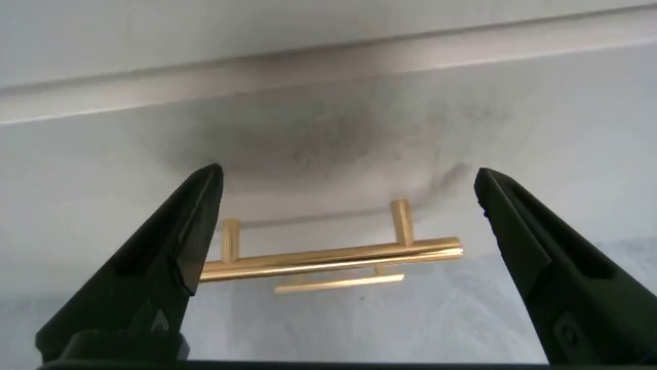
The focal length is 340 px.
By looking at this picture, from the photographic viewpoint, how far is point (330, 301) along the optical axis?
0.595 m

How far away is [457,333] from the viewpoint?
56.1cm

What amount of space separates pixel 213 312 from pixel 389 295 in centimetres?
32.4

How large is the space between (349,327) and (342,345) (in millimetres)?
32

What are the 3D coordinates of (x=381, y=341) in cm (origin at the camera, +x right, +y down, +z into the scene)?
(9.2, 26.7, 56.7)

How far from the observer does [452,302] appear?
0.574 meters

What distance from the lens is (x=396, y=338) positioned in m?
0.567

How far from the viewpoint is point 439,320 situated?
569mm

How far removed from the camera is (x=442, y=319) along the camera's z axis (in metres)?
0.569

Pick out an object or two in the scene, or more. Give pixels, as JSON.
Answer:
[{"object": "slim gold-coloured metal bar handle", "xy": [329, 260]}]

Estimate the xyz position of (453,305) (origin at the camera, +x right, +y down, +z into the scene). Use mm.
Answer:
(217, 208, 573)

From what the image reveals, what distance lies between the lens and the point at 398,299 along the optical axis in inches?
23.00

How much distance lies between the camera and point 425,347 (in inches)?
21.99
